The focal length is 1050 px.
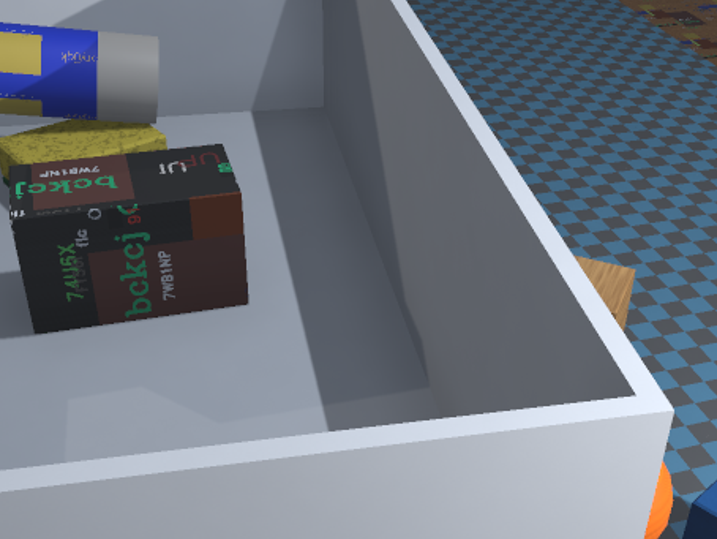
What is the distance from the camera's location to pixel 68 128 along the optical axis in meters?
0.746

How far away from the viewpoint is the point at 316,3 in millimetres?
820

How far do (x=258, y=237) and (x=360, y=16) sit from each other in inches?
6.03

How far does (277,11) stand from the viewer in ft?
2.684

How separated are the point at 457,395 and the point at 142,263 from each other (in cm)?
20.0

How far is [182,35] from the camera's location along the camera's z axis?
0.815m

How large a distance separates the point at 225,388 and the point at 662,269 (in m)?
0.293

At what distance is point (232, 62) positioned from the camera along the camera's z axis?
833 mm

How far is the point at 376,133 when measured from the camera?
0.647 metres

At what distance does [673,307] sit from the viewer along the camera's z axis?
0.631 metres

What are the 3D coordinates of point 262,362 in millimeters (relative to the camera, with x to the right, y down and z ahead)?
(-52, 51, 577)

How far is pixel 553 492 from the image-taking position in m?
0.294

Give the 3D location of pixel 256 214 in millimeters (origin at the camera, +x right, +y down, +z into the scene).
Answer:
(-68, -37, 716)

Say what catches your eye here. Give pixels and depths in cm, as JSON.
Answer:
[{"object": "box", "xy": [128, 236], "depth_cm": 58.0}]
